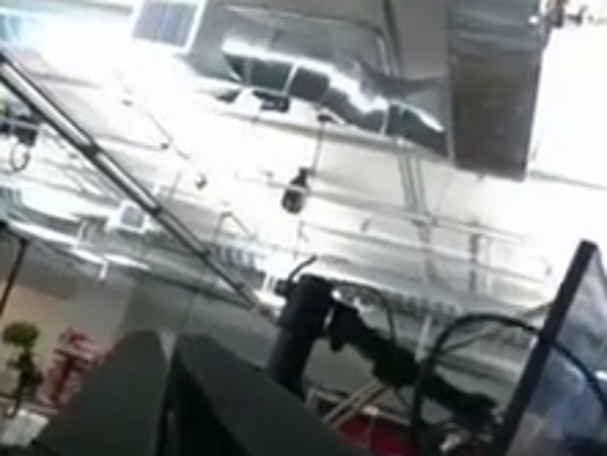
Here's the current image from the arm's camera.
Depth to the point at (x=61, y=199), please. I need it in meters. Roughly is fine. Reply in plain English. Depth: 5.1 metres.
Depth to the point at (x=402, y=210), please. I need it in meters. Roughly is fine. Reply in plain English. Depth: 5.5 metres.
Depth to the point at (x=166, y=254), please. I need it in meters. Roughly is fine. Reply in plain English. Depth: 5.3 metres.
Depth to the point at (x=45, y=267), please. I need it in meters. Roughly is fine. Reply in plain English. Depth: 5.0 metres.
